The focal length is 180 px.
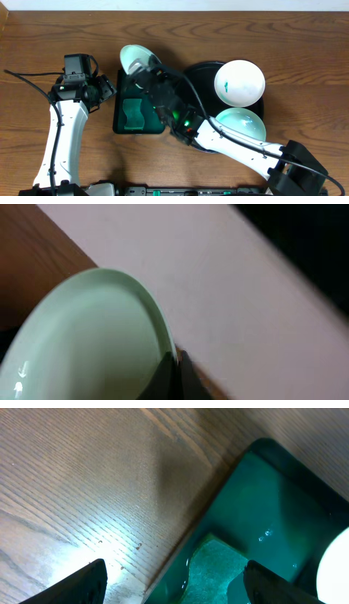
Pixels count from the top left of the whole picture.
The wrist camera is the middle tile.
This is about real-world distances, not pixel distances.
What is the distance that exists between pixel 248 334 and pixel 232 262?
19.9 centimetres

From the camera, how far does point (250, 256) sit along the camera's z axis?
0.427 meters

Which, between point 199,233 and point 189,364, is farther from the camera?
point 199,233

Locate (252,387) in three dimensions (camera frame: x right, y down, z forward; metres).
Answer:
(0.241, 0.261, 0.529)

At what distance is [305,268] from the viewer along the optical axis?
0.408 m

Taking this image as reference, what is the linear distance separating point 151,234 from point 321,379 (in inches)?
23.30

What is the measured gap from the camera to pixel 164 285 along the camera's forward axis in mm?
509

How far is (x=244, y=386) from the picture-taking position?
53.7 centimetres

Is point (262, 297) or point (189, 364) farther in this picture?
point (262, 297)

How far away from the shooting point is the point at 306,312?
0.430 metres

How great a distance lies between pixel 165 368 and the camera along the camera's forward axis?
7.3 cm

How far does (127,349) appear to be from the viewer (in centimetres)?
12.9

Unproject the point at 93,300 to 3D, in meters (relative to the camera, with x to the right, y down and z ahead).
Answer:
(-0.066, -0.001, 0.146)

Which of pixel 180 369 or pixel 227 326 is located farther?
pixel 227 326

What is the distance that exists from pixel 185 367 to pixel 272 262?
43.4 cm

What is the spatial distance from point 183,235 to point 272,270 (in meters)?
0.234

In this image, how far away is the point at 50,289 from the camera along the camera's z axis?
0.392 m
